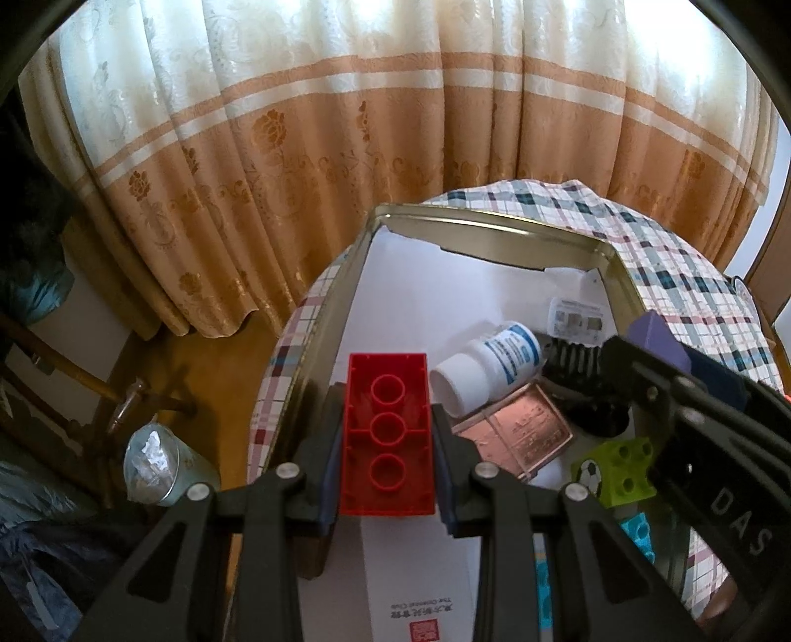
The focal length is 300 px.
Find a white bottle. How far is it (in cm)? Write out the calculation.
Pixel: (493, 364)
Edge pixels: (468, 342), (504, 396)
Apparent size = √((504 - 468)² + (396 - 342)²) = 65 px
Physical size ≈ 3.2 cm
Distance from the camera = focal length × physical size / apparent size = 300 × 3.2 / 65 = 14.8 cm
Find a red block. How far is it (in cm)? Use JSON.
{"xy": [388, 466], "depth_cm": 9.7}
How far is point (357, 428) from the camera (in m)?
0.106
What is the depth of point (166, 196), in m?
0.539
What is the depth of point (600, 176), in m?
0.383
